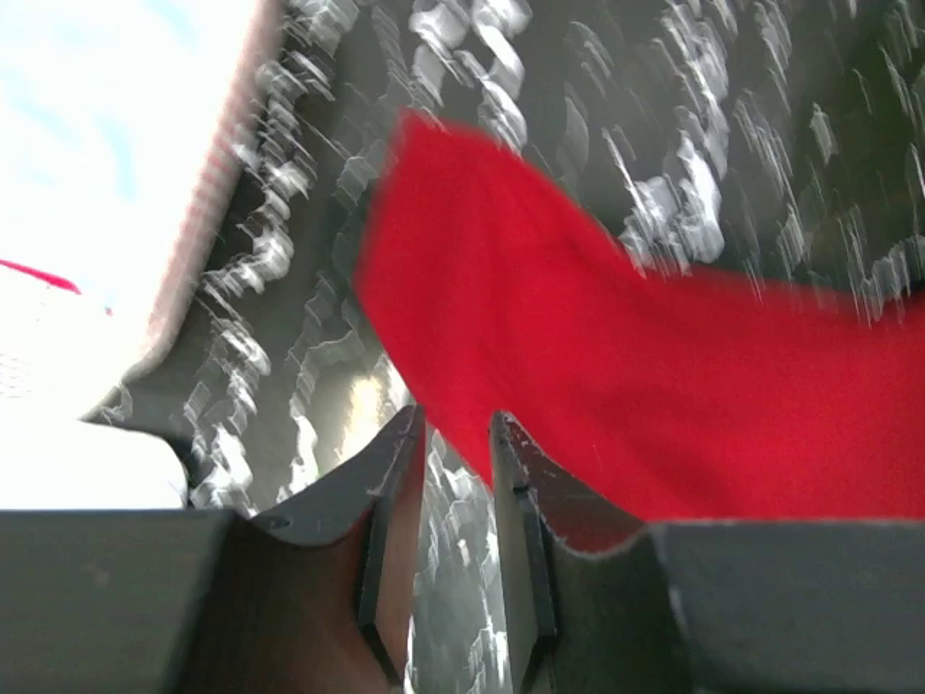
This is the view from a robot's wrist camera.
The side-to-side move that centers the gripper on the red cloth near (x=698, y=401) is 152 mm to the right.
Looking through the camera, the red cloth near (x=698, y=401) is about 362 mm away.
